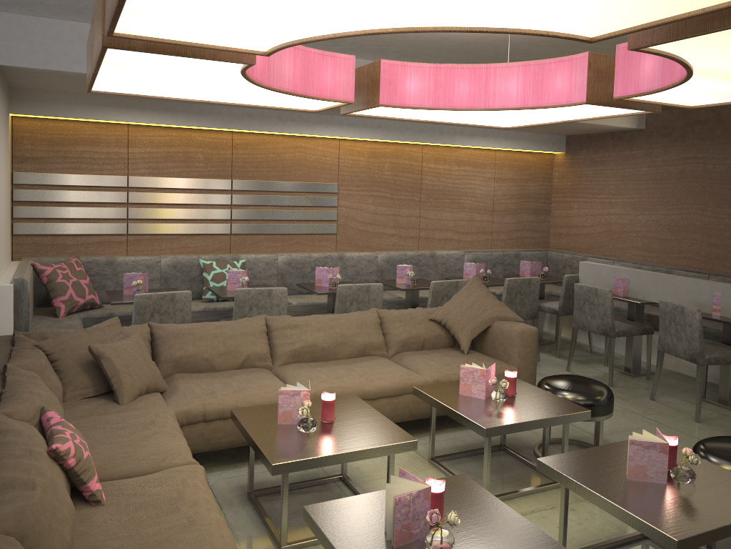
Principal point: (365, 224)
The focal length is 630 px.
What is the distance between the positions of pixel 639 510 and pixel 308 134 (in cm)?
444

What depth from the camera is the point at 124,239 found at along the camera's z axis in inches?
215

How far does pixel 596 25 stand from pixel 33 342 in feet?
9.99

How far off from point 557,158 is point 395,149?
2.15m

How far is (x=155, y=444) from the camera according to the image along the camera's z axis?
263 centimetres

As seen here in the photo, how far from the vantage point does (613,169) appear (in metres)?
6.71

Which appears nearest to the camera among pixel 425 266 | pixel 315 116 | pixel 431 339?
pixel 431 339

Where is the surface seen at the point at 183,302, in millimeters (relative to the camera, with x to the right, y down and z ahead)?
(-1230, 522, 4273)

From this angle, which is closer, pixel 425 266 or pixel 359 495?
pixel 359 495

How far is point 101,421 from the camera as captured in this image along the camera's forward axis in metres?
2.86

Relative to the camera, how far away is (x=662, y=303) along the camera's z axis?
4.54m

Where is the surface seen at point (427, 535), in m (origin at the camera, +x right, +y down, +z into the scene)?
(0.19, 0.94, 1.91)

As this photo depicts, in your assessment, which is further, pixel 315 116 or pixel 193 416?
pixel 315 116

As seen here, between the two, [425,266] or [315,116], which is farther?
[425,266]

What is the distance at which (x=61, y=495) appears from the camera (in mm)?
1848

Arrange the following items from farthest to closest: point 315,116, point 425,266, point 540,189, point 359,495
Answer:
point 540,189
point 425,266
point 315,116
point 359,495

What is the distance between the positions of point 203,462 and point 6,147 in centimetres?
284

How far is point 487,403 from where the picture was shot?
324cm

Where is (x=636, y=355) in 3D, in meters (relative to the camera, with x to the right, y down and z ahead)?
(2.30, 1.11, 5.36)

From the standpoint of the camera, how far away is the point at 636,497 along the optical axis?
2.28 m

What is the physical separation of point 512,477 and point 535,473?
15 centimetres

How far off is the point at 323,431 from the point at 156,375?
3.52 ft

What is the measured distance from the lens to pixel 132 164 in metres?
5.46
